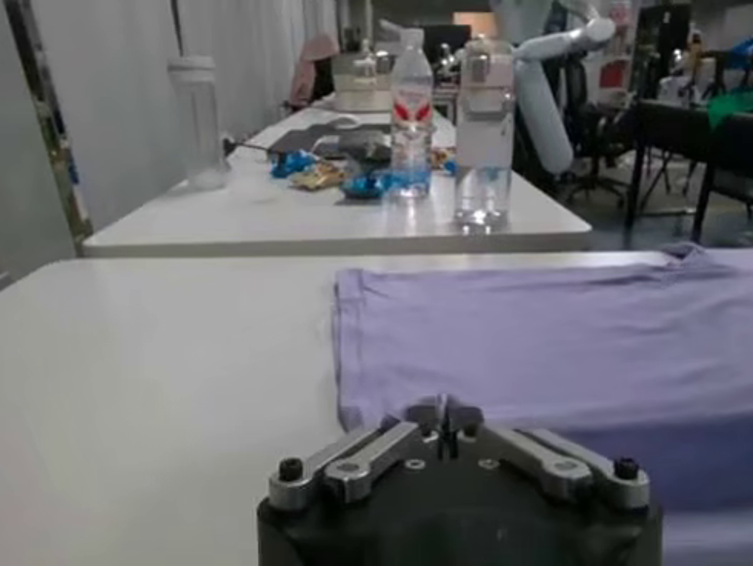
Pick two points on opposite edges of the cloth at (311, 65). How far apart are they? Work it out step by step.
Physical size ≈ 65.1 cm
Opposite edges: (290, 102), (329, 35)
Size in the image = sqrt((329 - 290)^2 + (102 - 35)^2) = 78 px
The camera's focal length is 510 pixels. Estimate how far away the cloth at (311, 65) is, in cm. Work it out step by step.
Depth = focal length * physical size / size in the image = 510 * 65.1 / 78 = 425.7 cm
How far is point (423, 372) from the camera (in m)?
0.325
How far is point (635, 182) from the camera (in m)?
3.046
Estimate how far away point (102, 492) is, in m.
0.237
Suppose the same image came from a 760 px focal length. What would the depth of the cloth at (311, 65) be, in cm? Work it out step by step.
Depth = focal length * physical size / size in the image = 760 * 65.1 / 78 = 634.3 cm
